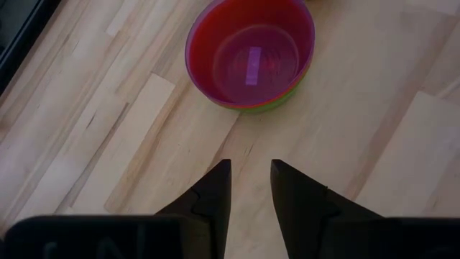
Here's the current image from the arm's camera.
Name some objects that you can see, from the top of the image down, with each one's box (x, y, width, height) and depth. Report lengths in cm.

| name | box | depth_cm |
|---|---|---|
| red plastic bowl | [185, 0, 130, 110] | 26.5 |
| black plastic tray | [0, 0, 60, 95] | 38.5 |

